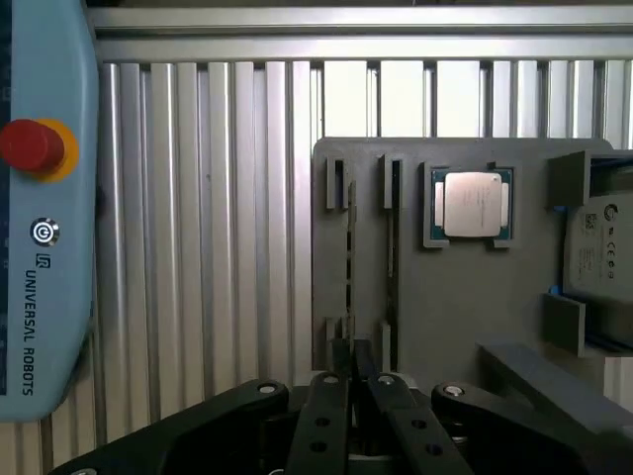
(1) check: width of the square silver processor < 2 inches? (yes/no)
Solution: yes
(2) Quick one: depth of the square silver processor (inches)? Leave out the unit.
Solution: 9.9
